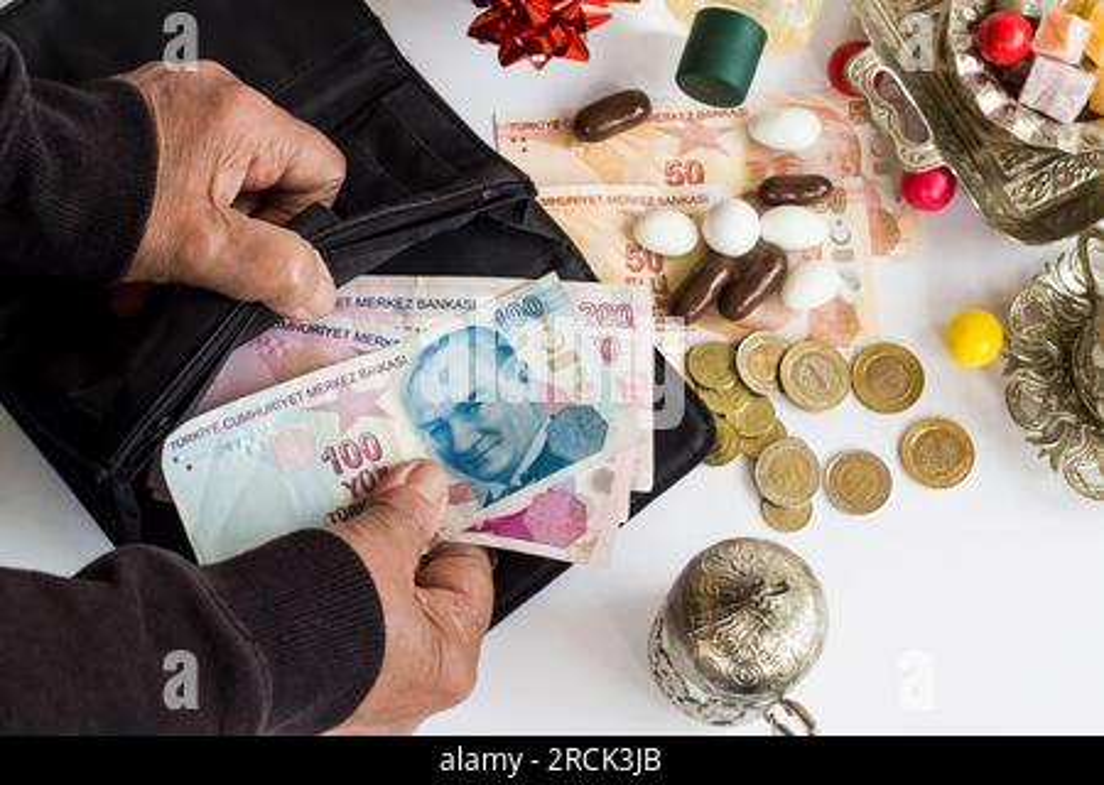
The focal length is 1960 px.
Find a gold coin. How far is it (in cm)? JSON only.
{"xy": [938, 452], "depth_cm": 69.8}
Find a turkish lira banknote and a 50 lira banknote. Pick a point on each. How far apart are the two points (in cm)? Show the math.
Turkish lira banknote: at (403, 410), depth ≈ 67.0 cm
50 lira banknote: at (722, 155), depth ≈ 72.2 cm
Difference in the image plane ≈ 14.7 cm
Depth difference = 72.2 - 67.0 = 5.2 cm
Distance = sqrt(difference in the image plane^2 + depth difference^2) = sqrt(14.7^2 + 5.2^2) = 15.6 cm
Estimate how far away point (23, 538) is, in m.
0.679
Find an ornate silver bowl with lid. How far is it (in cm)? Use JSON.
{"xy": [742, 636], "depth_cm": 60.3}
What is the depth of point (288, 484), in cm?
66.1
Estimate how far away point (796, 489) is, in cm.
69.0
